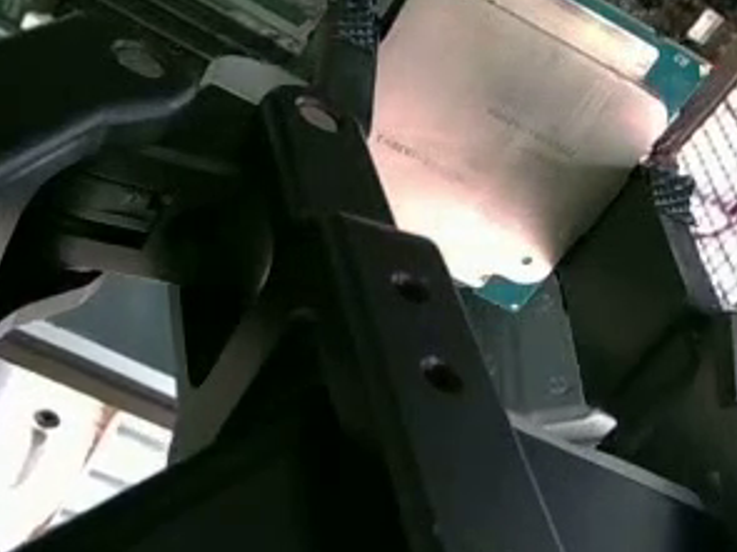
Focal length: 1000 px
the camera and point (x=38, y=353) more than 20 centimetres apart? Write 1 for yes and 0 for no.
1

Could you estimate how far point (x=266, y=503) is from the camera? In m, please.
I'd say 0.072 metres.

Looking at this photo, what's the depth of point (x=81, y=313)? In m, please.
That's 0.283 metres.

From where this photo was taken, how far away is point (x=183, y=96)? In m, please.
It's roughly 0.105 metres from the lens.

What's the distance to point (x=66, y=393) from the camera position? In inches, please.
Its depth is about 19.4 inches.

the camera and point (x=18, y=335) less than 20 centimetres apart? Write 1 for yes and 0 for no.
0

